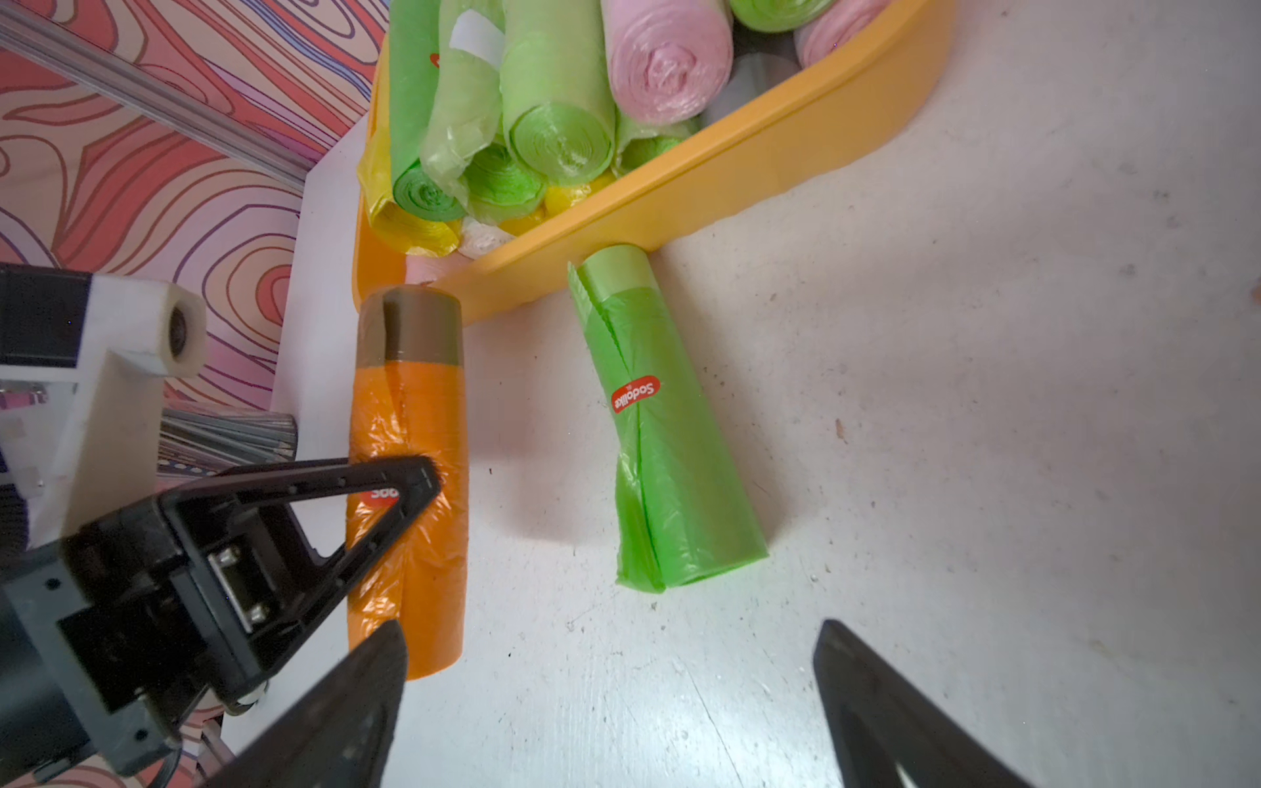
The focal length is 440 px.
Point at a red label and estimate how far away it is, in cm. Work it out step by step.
Pixel: (645, 387)
Opposite edges: (612, 404), (659, 380)
Apparent span = sqrt((659 - 612)^2 + (404 - 380)^2) = 53 px
True span: about 2.3 cm
Depth = focal length * true span / apparent span = 440 * 2.3 / 53 = 19.1 cm
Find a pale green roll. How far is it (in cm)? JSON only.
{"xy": [466, 159], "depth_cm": 19.4}
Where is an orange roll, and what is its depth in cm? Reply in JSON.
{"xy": [409, 365], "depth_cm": 18.4}
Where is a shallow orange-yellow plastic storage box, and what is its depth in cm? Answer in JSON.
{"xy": [842, 108], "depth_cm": 14.4}
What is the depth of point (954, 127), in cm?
17.1
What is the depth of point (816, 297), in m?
0.192
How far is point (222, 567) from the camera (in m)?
0.147
